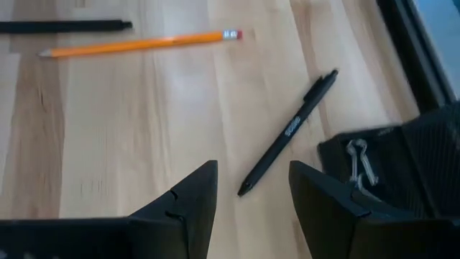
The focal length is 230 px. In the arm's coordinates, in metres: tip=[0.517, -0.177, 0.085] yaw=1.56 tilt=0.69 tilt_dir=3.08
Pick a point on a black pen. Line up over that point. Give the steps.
Black pen: pixel (288, 133)
Spot straight below the gripper: (243, 185)
Error right in the image ≈ 0.039 m
Error up in the image ≈ 0.042 m
Image right, in the arm's axes = (cos(yaw), sin(yaw)) = (cos(1.56), sin(1.56)) = (0.011, 1.000)
Image up, in the arm's axes = (-sin(yaw), cos(yaw)) = (-1.000, 0.011)
Move = error right * image right + error up * image up = 0.039 * (0.011, 1.000) + 0.042 * (-1.000, 0.011) = (-0.042, 0.039) m
Goal = tip + move = (0.517, -0.177) + (-0.042, 0.039) = (0.475, -0.138) m
Distance to move = sqrt((-0.042)^2 + 0.039^2) = 0.057 m
Already lined up (within 0.02 m)? 0.057 >= 0.02, so no
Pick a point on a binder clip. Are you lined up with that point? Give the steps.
Binder clip: pixel (357, 165)
Spot straight below the gripper: (243, 185)
Error right in the image ≈ 0.091 m
Error up in the image ≈ 0.016 m
Image right, in the arm's axes = (cos(yaw), sin(yaw)) = (cos(1.56), sin(1.56)) = (0.011, 1.000)
Image up, in the arm's axes = (-sin(yaw), cos(yaw)) = (-1.000, 0.011)
Move = error right * image right + error up * image up = 0.091 * (0.011, 1.000) + 0.016 * (-1.000, 0.011) = (-0.015, 0.091) m
Goal = tip + move = (0.517, -0.177) + (-0.015, 0.091) = (0.502, -0.086) m
Distance to move = sqrt((-0.015)^2 + 0.091^2) = 0.092 m
Lined up (within 0.02 m)? 0.092 >= 0.02, so no
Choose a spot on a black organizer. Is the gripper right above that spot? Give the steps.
Black organizer: pixel (402, 162)
Spot straight below the gripper: (243, 185)
Error right in the image ≈ 0.120 m
Error up in the image ≈ 0.015 m
Image right, in the arm's axes = (cos(yaw), sin(yaw)) = (cos(1.56), sin(1.56)) = (0.011, 1.000)
Image up, in the arm's axes = (-sin(yaw), cos(yaw)) = (-1.000, 0.011)
Move = error right * image right + error up * image up = 0.120 * (0.011, 1.000) + 0.015 * (-1.000, 0.011) = (-0.014, 0.120) m
Goal = tip + move = (0.517, -0.177) + (-0.014, 0.120) = (0.503, -0.057) m
Distance to move = sqrt((-0.014)^2 + 0.120^2) = 0.121 m
Lined up (within 0.02 m)? 0.121 >= 0.02, so no
